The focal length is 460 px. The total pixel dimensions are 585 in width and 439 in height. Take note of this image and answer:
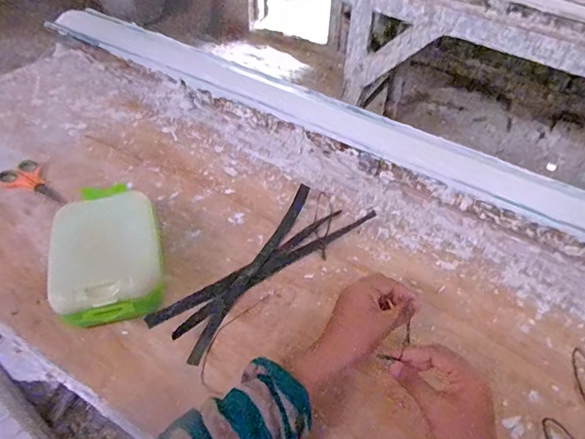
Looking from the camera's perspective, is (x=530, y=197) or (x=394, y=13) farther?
(x=394, y=13)

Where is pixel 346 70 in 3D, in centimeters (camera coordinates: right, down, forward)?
(19.3, -53.3, 162.7)

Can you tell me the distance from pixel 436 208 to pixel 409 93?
76.35 inches

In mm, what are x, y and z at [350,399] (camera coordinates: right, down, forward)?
(60, 185, 467)

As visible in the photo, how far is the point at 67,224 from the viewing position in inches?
21.50

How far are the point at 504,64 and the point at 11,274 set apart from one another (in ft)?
8.03

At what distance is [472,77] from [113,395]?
95.90 inches

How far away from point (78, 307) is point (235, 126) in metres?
0.43

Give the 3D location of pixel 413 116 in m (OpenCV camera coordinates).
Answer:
(0.660, -0.559, 2.462)

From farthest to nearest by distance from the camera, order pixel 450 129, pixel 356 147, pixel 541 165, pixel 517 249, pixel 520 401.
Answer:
pixel 450 129 > pixel 541 165 > pixel 356 147 > pixel 517 249 > pixel 520 401

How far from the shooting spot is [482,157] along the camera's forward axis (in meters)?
0.69

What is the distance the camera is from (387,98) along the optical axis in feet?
7.48

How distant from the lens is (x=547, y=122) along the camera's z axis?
229.3 cm

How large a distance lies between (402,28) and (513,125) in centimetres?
116.5

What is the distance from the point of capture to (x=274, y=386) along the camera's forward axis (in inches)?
16.60

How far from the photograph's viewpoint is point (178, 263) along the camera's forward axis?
1.905ft

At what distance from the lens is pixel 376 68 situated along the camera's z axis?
1569 mm

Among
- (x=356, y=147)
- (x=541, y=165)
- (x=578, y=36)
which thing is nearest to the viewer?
(x=356, y=147)

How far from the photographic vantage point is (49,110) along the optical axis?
31.78 inches

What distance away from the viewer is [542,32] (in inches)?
49.85

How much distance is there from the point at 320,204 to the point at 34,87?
0.59 meters

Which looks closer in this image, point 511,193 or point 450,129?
point 511,193

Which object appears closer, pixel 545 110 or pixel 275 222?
pixel 275 222
